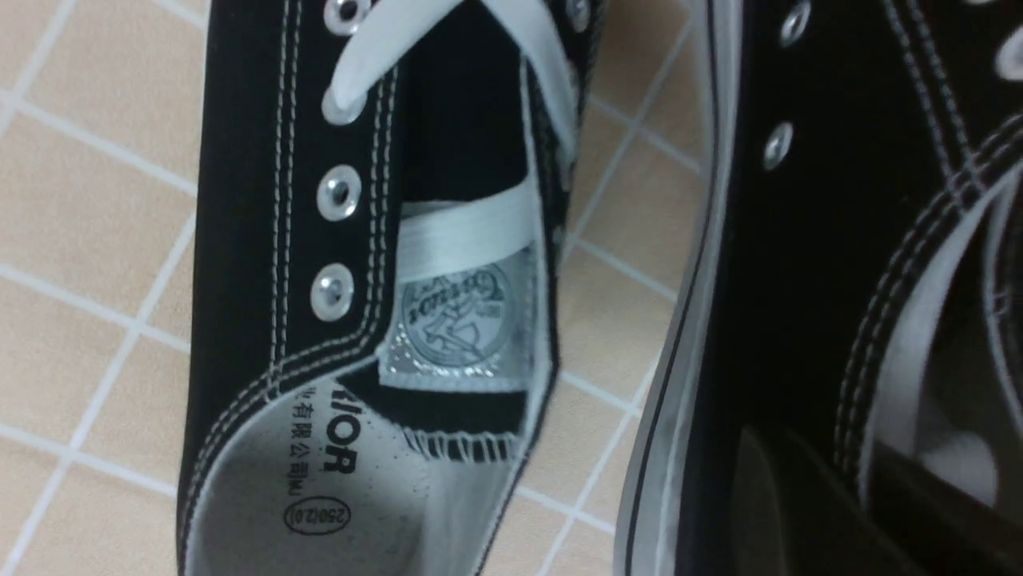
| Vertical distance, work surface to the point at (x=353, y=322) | 8.7 centimetres |
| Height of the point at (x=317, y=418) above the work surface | 2.0 centimetres |
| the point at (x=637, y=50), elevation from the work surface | 0.0 centimetres |
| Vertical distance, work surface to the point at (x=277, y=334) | 7.4 centimetres |
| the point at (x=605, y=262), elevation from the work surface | 0.0 centimetres |
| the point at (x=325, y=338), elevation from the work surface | 8.3 centimetres |
